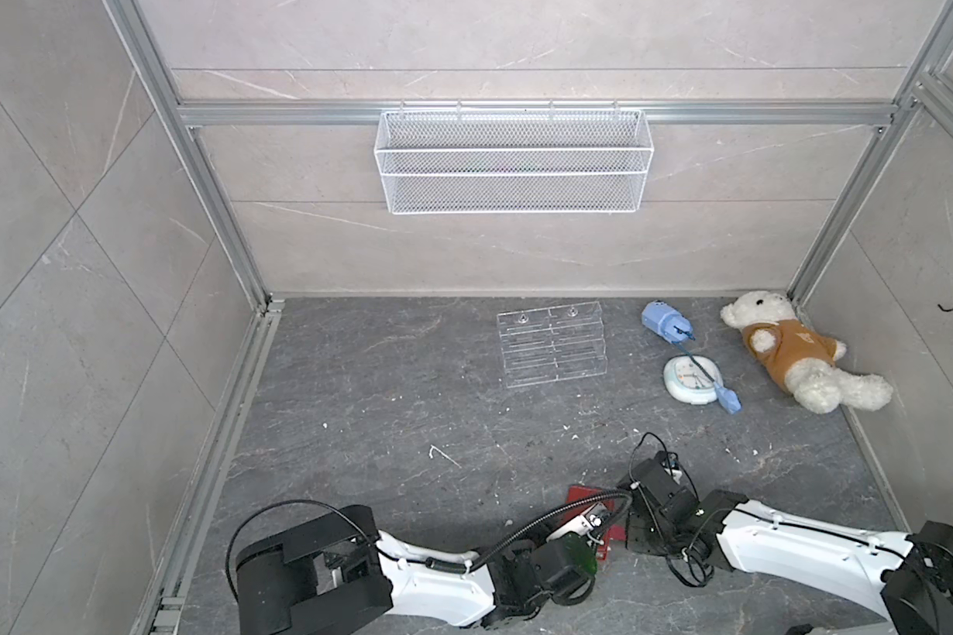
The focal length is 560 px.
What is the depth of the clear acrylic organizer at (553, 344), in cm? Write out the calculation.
Actual span ≈ 14.2 cm
Endpoints: (549, 307), (557, 380)
Apparent span = sqrt((557 - 549)^2 + (380 - 307)^2) = 73 px
Depth = focal length * actual span / apparent span = 560 * 14.2 / 73 = 108.9 cm
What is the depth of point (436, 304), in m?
1.219
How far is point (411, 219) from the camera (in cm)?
111.4
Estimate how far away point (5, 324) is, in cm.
63.3
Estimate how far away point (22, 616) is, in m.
0.662
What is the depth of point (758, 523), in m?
0.578
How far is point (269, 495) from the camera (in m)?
0.943
